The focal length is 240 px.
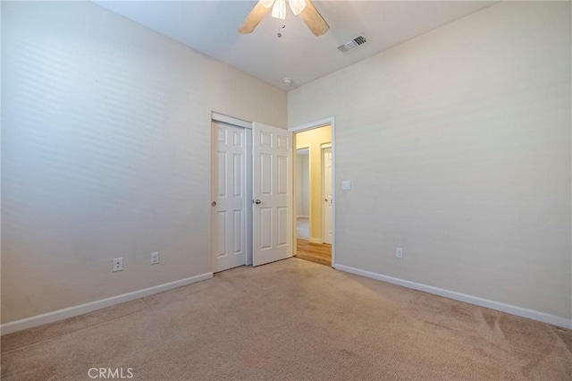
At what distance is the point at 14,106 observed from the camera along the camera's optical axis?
5.81 ft

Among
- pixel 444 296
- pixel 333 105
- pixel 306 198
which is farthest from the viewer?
pixel 306 198

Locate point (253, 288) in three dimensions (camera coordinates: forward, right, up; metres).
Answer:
(2.57, -0.35, -1.05)

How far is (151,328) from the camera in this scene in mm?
1811

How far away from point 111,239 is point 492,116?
3634 mm

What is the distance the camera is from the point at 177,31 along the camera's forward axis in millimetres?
2479

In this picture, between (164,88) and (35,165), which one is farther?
(164,88)

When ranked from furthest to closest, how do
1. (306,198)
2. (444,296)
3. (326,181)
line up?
(306,198) → (326,181) → (444,296)

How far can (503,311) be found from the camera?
207cm

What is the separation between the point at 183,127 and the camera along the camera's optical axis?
8.82ft

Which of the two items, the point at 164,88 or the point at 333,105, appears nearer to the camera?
the point at 164,88

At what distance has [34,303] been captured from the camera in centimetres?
184

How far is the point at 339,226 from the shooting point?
3230 millimetres

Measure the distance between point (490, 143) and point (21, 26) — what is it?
155 inches

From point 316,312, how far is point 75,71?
290cm

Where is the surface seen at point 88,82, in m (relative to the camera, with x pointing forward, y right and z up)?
(2.08, -1.73, 0.94)

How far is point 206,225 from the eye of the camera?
287cm

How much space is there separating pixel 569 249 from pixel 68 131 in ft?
13.4

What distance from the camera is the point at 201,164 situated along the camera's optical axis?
111 inches

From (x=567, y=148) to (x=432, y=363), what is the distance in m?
1.92

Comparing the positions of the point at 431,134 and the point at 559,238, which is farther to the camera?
the point at 431,134

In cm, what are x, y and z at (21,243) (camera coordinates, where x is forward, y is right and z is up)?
(179, -199, -40)

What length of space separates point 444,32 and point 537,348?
275cm
